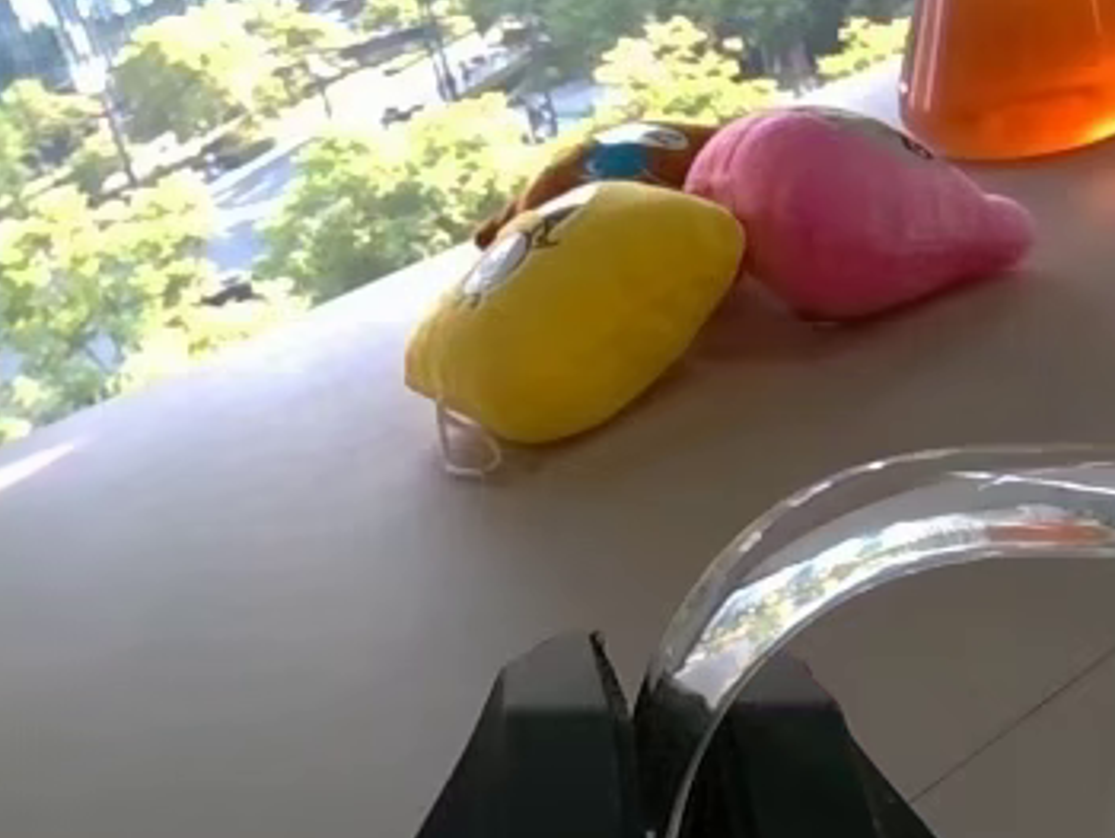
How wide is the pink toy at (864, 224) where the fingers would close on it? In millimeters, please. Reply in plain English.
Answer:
The breadth of the pink toy at (864, 224) is about 55 millimeters.
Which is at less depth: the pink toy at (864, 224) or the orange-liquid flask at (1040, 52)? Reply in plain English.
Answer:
Of the two, the pink toy at (864, 224) and the orange-liquid flask at (1040, 52), the one nearest the camera is the pink toy.
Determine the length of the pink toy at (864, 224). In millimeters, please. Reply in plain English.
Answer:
Lengthwise, the pink toy at (864, 224) comes in at around 79 millimeters.
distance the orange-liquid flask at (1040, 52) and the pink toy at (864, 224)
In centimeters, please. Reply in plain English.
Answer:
A string stretched from the orange-liquid flask at (1040, 52) to the pink toy at (864, 224) would measure 14.1 centimeters.
